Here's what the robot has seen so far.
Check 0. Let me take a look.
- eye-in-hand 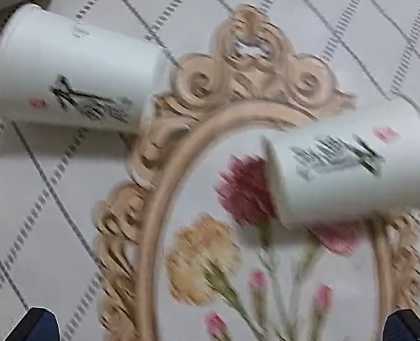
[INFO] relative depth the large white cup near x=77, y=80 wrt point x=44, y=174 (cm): -4.5
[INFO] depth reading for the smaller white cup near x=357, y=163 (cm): 18.9
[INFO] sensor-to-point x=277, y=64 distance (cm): 26.6
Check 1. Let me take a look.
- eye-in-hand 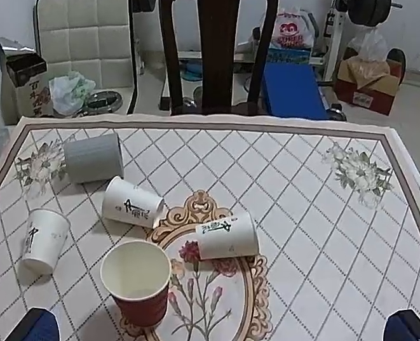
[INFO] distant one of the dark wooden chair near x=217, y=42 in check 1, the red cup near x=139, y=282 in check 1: dark wooden chair
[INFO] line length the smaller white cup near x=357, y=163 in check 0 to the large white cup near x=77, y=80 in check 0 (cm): 15.0
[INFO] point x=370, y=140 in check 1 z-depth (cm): 85.4
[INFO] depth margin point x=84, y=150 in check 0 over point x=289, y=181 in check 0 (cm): 5.1
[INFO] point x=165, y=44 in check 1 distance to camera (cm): 136.4
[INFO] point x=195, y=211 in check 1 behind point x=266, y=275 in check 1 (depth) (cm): 9.6
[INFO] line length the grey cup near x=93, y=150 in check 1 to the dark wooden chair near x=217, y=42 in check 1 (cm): 85.0
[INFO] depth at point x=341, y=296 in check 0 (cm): 23.2
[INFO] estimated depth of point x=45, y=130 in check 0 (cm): 24.6
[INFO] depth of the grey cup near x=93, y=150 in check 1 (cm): 68.0
